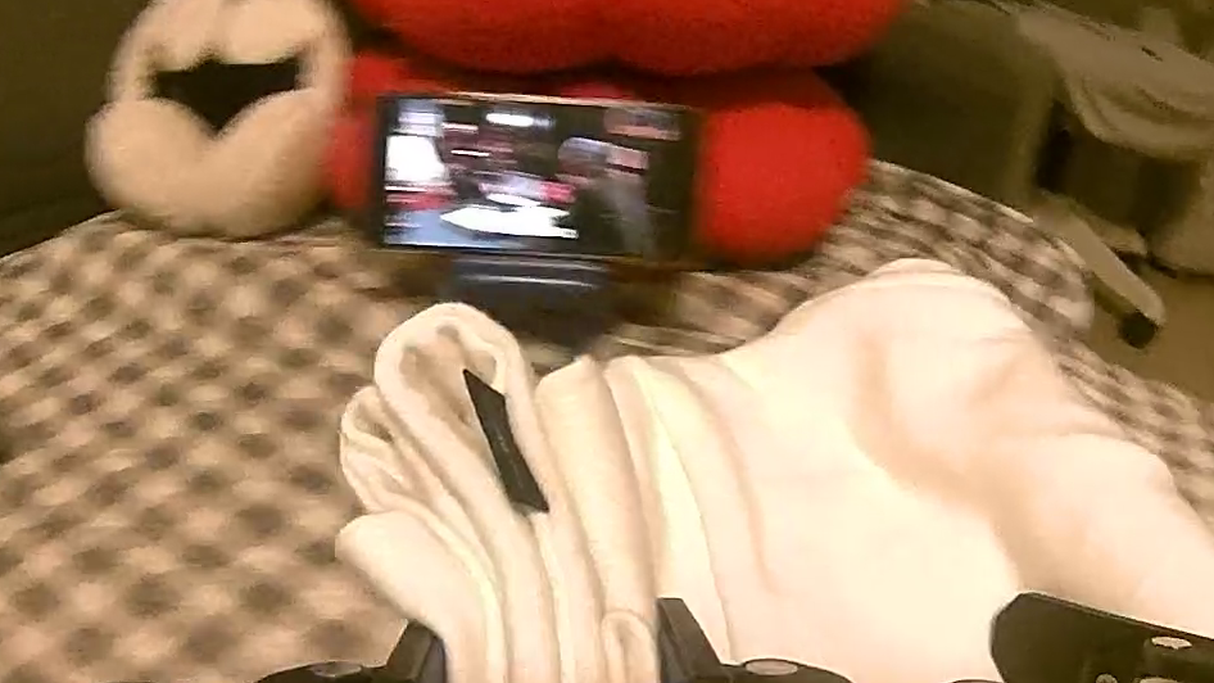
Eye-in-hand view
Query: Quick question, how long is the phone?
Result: 15.2 cm.
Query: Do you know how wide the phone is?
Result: 7.8 cm.
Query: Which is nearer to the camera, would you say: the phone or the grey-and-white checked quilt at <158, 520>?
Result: The grey-and-white checked quilt.
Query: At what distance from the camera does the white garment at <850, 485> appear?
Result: 19.9 cm.
